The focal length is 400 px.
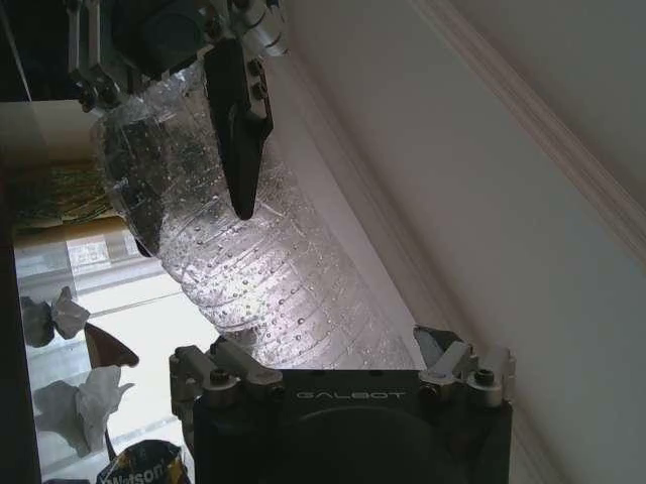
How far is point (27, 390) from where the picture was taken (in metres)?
0.303
